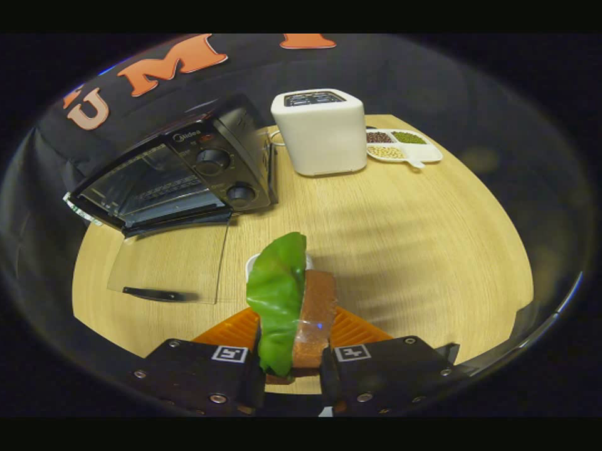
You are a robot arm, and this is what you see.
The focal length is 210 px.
Question: What's the depth to the white boxy toaster? Roughly is fine. It may not be in the frame, in which case answer "NOT_FOUND".
Answer: 0.25 meters.

Question: How far apart are the dark handle at pixel (x=155, y=294) and pixel (x=422, y=139) in real space, point to point? Roughly is fine. It may not be in the frame, in which case answer "NOT_FOUND".
Answer: 0.59 meters.

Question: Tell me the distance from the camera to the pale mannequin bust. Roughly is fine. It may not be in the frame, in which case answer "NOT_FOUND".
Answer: NOT_FOUND

Question: How far back from the lens is pixel (x=348, y=148)? Roughly is fine.
Answer: 0.27 meters.

Question: Estimate how far pixel (x=331, y=155) lies from pixel (x=342, y=295) in the physical scene. Roughly is fine.
Answer: 0.22 meters.

